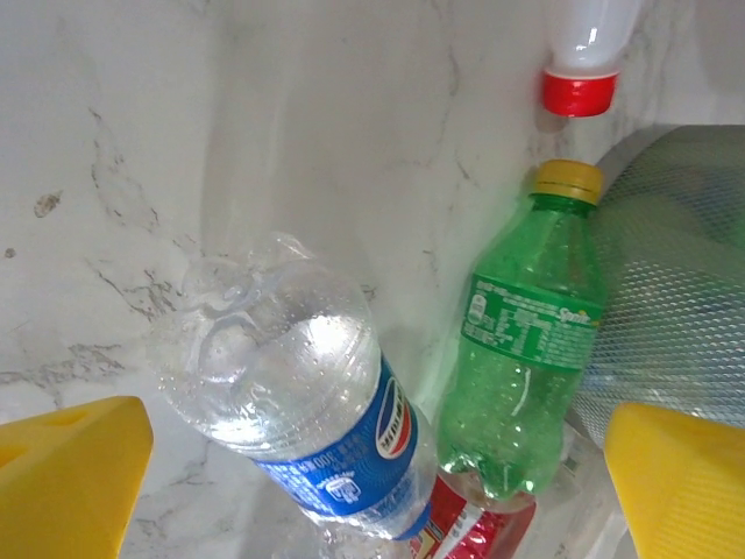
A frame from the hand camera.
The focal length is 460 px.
The green bottle is approximately 59 mm in width.
The longest visible dimension of the green bottle is 161 mm.
A string stretched from the bin located at [687, 292] to the green bottle located at [524, 351] would measure 85 mm.
